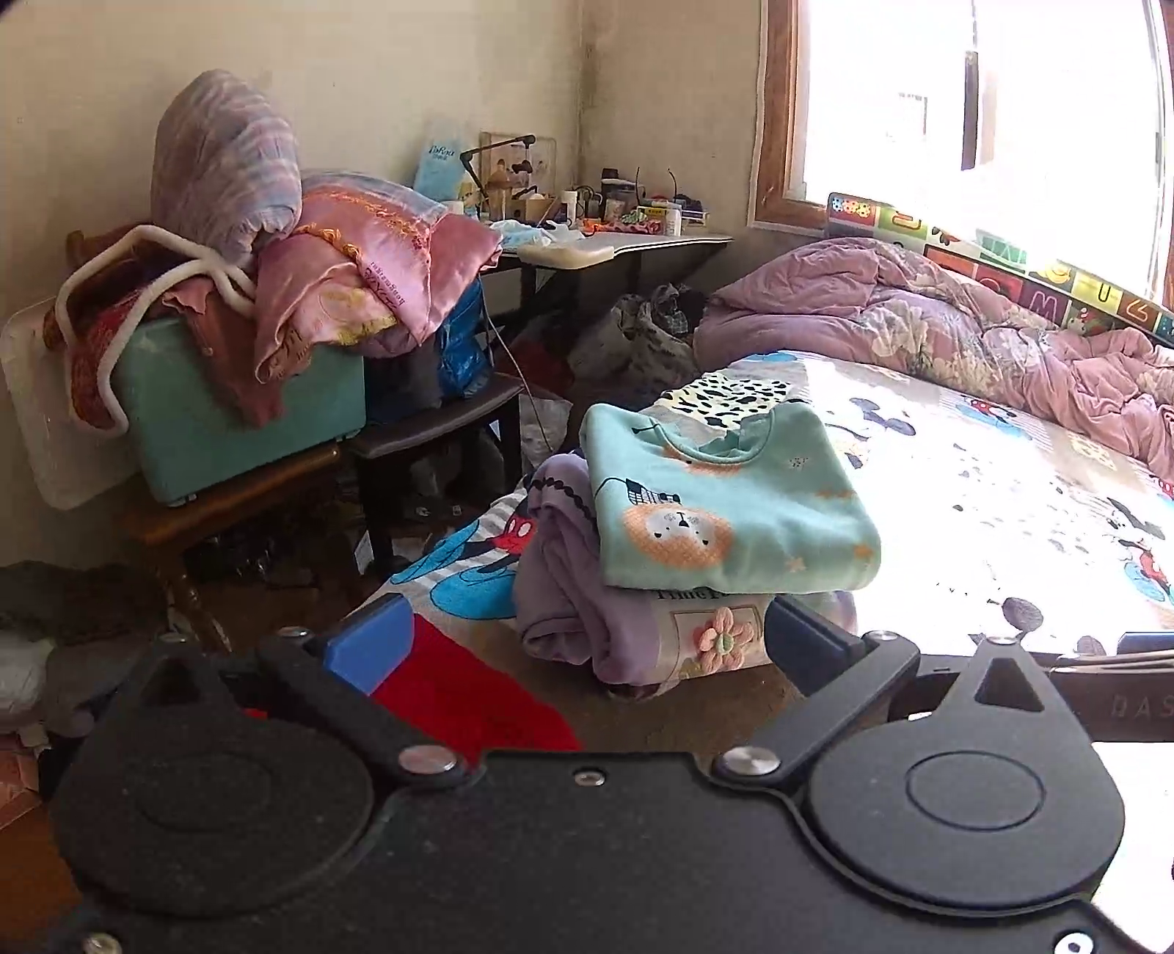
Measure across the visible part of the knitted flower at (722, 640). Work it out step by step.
Real size ~ 3.7 cm
Endpoints: (703, 674), (734, 621)
Size in the image = sqrt((734 - 703)**2 + (674 - 621)**2) = 61 px
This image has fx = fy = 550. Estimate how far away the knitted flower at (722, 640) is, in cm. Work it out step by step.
Depth = focal length * real size / size in the image = 550 * 3.7 / 61 = 33.4 cm
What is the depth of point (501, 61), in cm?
138.1
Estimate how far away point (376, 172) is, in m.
1.217
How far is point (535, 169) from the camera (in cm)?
153.3
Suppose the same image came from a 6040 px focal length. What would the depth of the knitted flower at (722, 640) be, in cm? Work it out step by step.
Depth = focal length * real size / size in the image = 6040 * 3.7 / 61 = 366.4 cm
